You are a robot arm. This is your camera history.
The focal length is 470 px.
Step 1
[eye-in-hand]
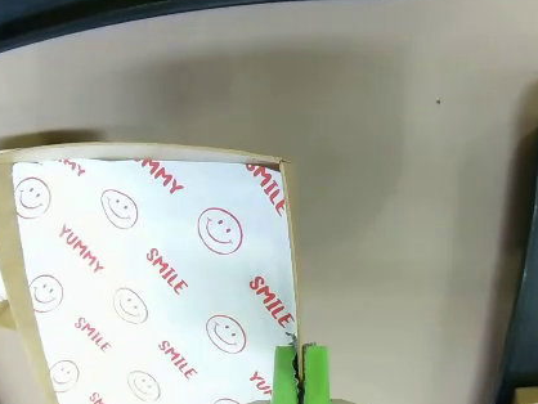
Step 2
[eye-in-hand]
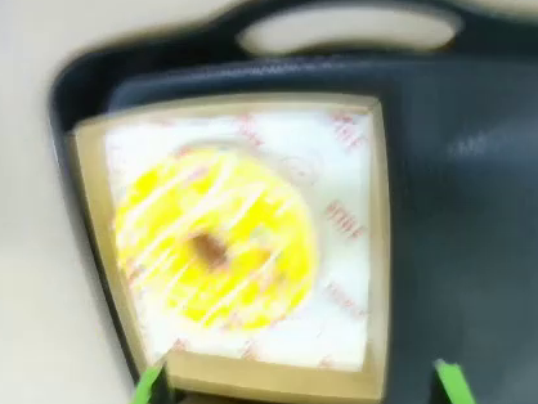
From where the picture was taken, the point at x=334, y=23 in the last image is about 18.5cm away.
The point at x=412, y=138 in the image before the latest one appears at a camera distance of 26.7cm.
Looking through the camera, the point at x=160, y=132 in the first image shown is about 29.4cm away.
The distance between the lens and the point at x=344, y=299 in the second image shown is 20.7cm.
